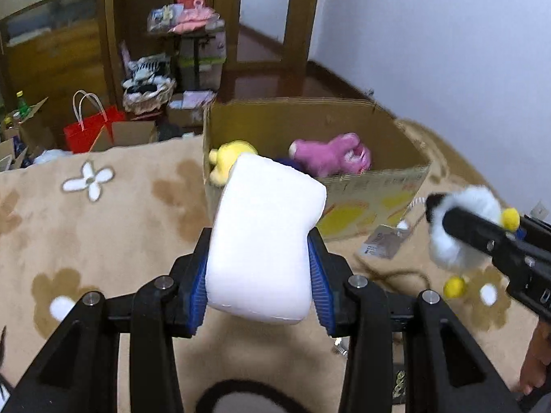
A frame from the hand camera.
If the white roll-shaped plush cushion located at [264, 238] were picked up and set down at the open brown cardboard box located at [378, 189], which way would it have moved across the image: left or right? right
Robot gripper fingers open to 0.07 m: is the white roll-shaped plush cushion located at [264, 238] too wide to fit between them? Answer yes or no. no
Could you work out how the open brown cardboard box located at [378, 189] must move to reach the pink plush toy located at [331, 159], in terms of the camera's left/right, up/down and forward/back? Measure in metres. left by 0.026 m, up by 0.034 m, forward by 0.084 m
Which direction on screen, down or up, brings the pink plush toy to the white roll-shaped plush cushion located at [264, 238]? down
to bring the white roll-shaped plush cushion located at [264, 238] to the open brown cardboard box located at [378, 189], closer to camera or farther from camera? farther
